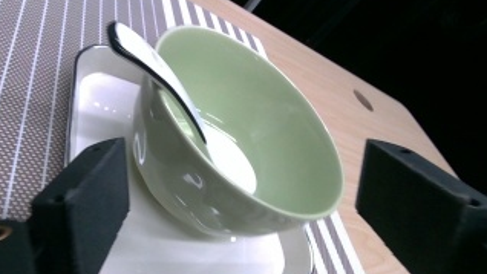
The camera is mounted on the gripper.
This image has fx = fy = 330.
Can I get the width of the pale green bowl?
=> 11.1 centimeters
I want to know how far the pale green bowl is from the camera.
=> 22.6 centimeters
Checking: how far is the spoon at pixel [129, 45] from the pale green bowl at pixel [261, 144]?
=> 13.2 centimeters
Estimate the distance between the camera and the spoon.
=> 11.4 centimeters
